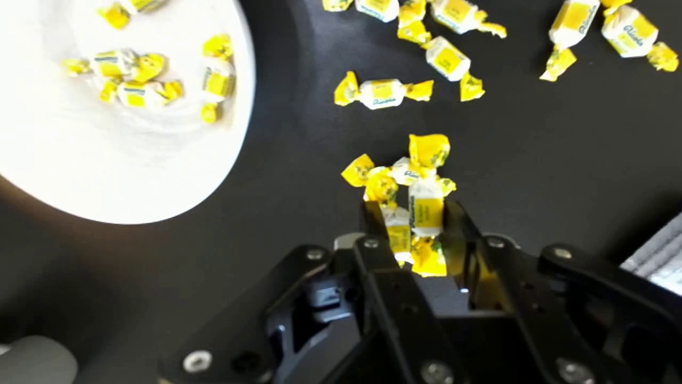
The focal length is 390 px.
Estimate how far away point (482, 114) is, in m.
0.239
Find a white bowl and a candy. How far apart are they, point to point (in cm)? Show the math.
White bowl: pixel (121, 164), depth ~ 23.3 cm
Candy: pixel (380, 94), depth ~ 22.6 cm
Difference across the image ~ 15.8 cm
Depth difference = 23.3 - 22.6 = 0.7 cm
Distance = sqrt(difference across the image**2 + depth difference**2) = sqrt(15.8**2 + 0.7**2) = 15.8 cm
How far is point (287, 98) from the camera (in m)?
0.249
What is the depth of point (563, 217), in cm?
26.1
